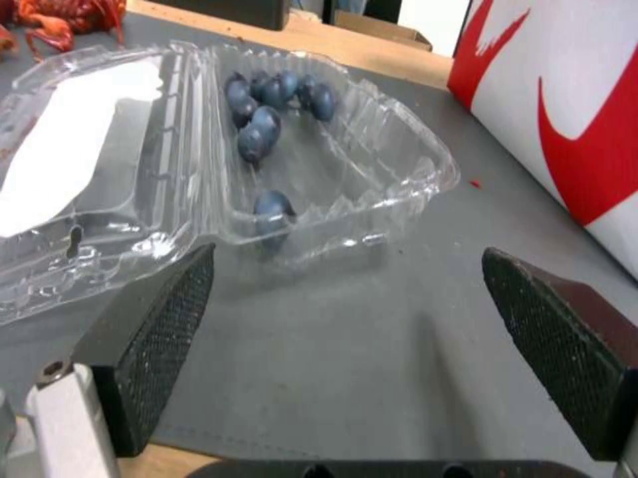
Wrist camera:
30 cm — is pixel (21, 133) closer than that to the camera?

yes

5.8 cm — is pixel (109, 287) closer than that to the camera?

no

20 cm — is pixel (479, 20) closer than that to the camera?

no

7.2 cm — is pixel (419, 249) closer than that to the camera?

no

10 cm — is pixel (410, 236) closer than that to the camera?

no

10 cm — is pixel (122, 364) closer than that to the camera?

yes

